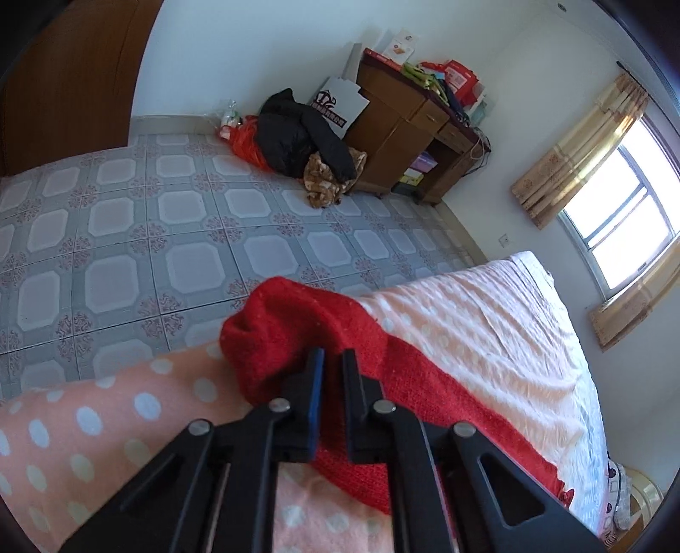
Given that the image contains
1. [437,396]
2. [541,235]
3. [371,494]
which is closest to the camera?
[371,494]

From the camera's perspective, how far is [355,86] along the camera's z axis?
1.146 m

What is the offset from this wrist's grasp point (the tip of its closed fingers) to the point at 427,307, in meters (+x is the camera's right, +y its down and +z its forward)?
(0.080, -0.020, 0.077)

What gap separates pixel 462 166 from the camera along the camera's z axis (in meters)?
1.706

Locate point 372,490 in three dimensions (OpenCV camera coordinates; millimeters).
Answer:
(18, 89, 90)

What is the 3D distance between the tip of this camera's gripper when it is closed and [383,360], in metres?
0.033

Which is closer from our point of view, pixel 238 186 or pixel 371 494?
pixel 371 494

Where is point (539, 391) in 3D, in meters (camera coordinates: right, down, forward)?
(0.259, 0.126, 0.229)

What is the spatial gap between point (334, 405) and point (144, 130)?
60.54 inches

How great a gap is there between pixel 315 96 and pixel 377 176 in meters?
0.652

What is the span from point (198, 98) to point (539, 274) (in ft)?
5.814

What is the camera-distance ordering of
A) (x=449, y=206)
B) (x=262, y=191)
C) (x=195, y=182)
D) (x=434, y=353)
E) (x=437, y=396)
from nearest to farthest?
1. (x=437, y=396)
2. (x=434, y=353)
3. (x=195, y=182)
4. (x=262, y=191)
5. (x=449, y=206)

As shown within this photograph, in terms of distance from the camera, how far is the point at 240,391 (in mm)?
99

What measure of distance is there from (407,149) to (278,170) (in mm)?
739

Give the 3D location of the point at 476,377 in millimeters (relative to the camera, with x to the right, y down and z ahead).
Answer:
(117, 70, 179)

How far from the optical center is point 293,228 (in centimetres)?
107.6

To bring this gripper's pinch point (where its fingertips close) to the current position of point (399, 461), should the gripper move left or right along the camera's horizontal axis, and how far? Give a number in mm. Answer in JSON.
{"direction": "right", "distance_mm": 17}

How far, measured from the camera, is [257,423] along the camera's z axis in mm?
68

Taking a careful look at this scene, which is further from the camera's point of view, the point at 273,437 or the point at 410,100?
the point at 410,100

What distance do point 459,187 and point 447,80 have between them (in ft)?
3.132

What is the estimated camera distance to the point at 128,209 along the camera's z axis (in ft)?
2.317

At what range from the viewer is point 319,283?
0.989 m

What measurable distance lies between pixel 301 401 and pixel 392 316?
0.117 metres

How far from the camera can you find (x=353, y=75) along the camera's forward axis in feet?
3.850

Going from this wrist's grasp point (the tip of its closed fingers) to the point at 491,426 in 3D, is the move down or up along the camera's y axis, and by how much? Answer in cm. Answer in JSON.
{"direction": "down", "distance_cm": 6.8}

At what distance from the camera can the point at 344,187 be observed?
125.2 centimetres

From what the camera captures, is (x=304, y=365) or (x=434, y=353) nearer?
(x=304, y=365)
